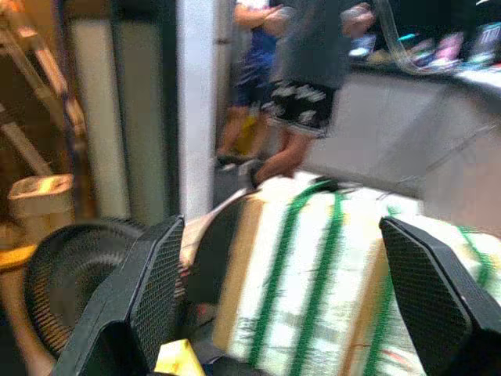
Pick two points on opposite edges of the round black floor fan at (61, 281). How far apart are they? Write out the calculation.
True span ≈ 22.0 cm
Edge pixels: (33, 323), (104, 219)
Span in the image = √((104 − 33)² + (323 − 219)²) = 126 px
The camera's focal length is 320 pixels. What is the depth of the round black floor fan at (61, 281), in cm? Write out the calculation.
Depth = focal length × true span ÷ span in the image = 320 × 22.0 ÷ 126 = 55.9 cm
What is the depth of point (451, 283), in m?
0.074
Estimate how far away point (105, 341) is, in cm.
6.5
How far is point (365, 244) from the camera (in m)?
0.270
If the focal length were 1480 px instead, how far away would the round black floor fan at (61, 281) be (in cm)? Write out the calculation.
Depth = focal length × true span ÷ span in the image = 1480 × 22.0 ÷ 126 = 258.4 cm
